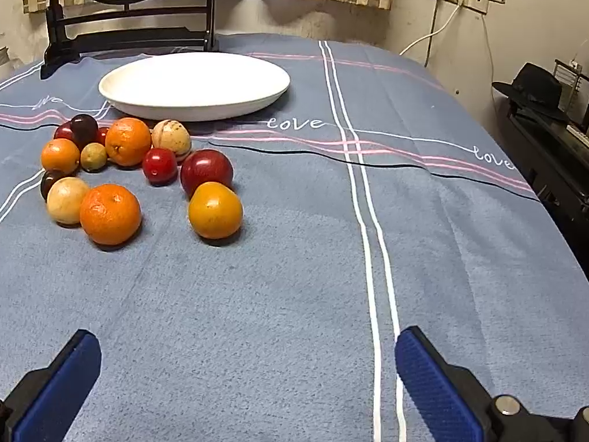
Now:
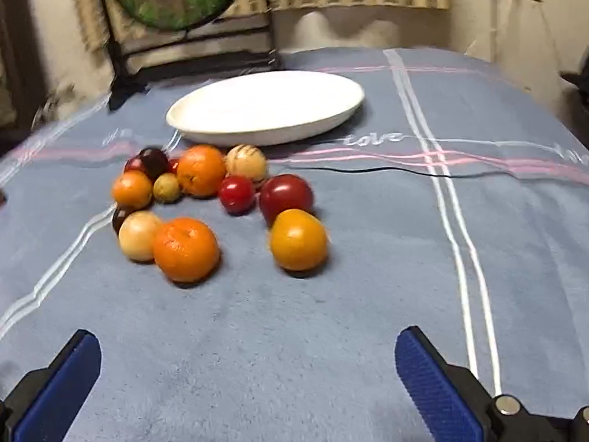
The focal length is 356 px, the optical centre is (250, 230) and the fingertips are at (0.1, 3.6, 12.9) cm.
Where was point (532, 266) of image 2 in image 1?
[437, 252]
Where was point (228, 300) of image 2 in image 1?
[148, 263]
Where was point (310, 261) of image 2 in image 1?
[225, 231]
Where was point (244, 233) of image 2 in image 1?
[164, 203]
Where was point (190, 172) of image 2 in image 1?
[117, 141]
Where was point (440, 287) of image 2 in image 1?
[346, 262]
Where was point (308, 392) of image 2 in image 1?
[221, 349]
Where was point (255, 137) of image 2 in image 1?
[182, 112]
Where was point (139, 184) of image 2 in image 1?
[68, 151]
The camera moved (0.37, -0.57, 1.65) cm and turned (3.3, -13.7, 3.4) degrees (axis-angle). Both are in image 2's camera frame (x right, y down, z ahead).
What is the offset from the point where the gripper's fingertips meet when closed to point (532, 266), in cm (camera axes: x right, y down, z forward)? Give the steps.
Same point in image 1: (437, 252)
Lens distortion: too large to triangulate
Depth ≈ 18.3 cm
Right of the camera ≈ 19.0 cm
Down from the camera ≈ 2.4 cm
From the fingertips = (right, down, depth) − fingertips = (19.0, 2.4, 18.3) − (0.1, 3.6, 12.9) = (18.9, -1.2, 5.4) cm
Between the fingers? no
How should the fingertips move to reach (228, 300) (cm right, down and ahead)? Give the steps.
Same point in image 1: (148, 263)
Lens distortion: small
Corrected for the turn = (148, 263) rotated by (-3.3, 13.7, -3.4) degrees = (238, 286)
Disparity in y = 286 − 300 = -14 px
Pixels from centre = 286 − 230 = 56 px
Depth = (focal length × move down − pixels from centre × move ahead) / disparity = (356 × (-0.57) − 56 × 1.65) / (-14) = (-202.92 − 92.4) / (-14) = -295.32 / (-14) = 21.1 cm
Right of the camera = (x − centre x) × depth / focal length = (228 − 250) × 21.1 / 356 = -1.3 cm
Down from the camera = (y − centre y) × depth / focal length = (300 − 230) × 21.1 / 356 = 4.1 cm
From the fingertips = (right, down, depth) − fingertips = (-1.3, 4.1, 21.1) − (0.1, 3.6, 12.9) = (-1.4, 0.5, 8.2) cm
Between the fingers? no
